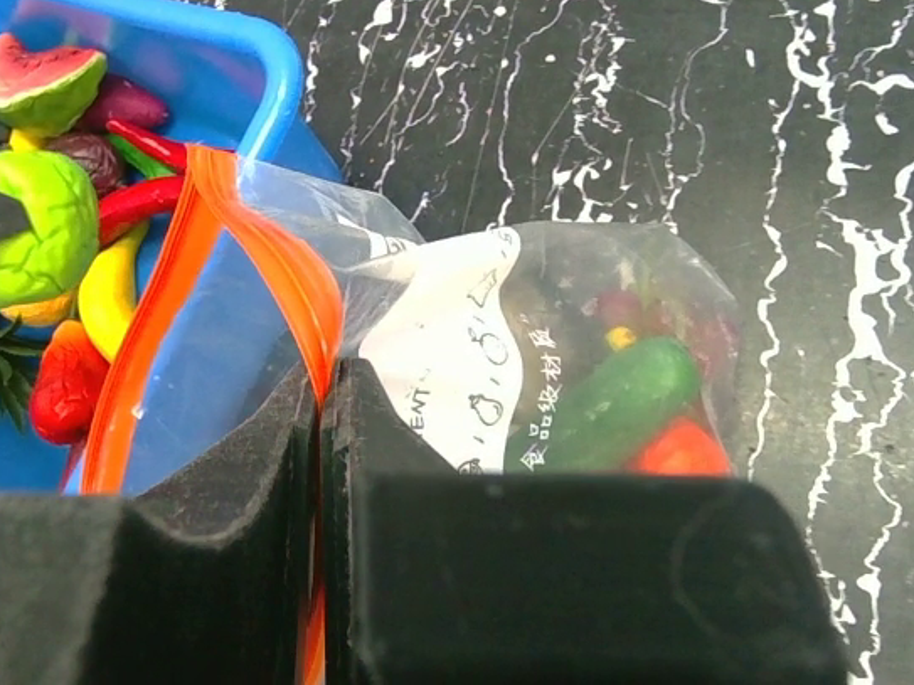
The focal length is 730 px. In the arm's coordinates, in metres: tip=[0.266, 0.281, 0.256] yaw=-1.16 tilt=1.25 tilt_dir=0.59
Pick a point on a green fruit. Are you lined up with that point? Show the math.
Green fruit: at (21, 271)
Spot straight below the gripper: (576, 462)
Error right in the picture ≈ -0.176 m
Error up in the picture ≈ 0.071 m
Picture right, in the arm's axes = (cos(yaw), sin(yaw)) = (cos(-1.16), sin(-1.16)) = (0.399, -0.917)
Picture up, in the arm's axes = (-sin(yaw), cos(yaw)) = (0.917, 0.399)
Move = error right * picture right + error up * picture up = -0.176 * (0.399, -0.917) + 0.071 * (0.917, 0.399) = (-0.005, 0.190) m
Target = tip + move = (0.266, 0.281) + (-0.005, 0.190) = (0.261, 0.471) m
Length of the move = sqrt((-0.005)^2 + 0.190^2) = 0.190 m
Lined up (within 0.02 m)? 0.190 >= 0.02, so no
